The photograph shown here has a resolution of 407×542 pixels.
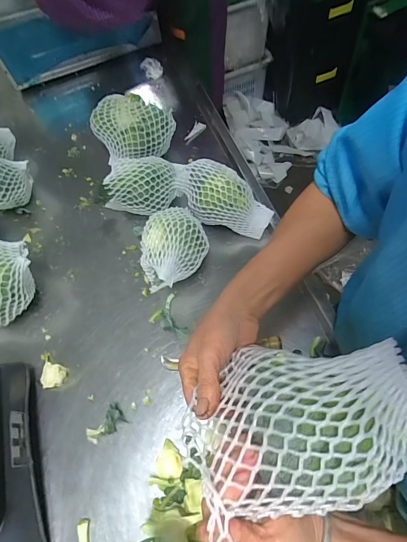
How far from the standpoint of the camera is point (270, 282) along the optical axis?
35.0cm

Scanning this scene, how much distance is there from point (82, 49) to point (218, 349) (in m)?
0.90

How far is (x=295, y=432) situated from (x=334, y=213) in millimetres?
237

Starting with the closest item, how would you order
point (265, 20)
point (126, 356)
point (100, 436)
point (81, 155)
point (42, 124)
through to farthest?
point (100, 436) < point (126, 356) < point (81, 155) < point (42, 124) < point (265, 20)

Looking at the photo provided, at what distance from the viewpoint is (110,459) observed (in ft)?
1.68

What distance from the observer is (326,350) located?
526 mm

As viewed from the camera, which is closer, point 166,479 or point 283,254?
point 283,254

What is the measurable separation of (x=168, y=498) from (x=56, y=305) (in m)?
0.39

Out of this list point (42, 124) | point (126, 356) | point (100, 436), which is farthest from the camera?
point (42, 124)

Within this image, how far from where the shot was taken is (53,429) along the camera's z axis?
0.54m

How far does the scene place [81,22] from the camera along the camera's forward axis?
75.8 centimetres

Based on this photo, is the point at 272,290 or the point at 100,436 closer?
the point at 272,290

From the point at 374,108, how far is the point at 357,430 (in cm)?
27.1

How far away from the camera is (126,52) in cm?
93.7

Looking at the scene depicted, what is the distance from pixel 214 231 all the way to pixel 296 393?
48.2cm

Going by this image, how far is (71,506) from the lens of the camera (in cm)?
48.4

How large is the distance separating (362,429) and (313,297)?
0.36 meters

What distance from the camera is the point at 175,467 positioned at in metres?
0.48

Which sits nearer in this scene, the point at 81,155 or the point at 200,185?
the point at 200,185

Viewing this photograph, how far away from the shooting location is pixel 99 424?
536 mm

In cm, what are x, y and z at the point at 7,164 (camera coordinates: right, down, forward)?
(-39.9, -21.7, 70.2)

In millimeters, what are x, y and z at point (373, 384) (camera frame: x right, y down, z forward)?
(119, 80, 224)

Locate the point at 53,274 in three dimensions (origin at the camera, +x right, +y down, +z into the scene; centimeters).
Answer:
(-29.9, 0.8, 68.0)
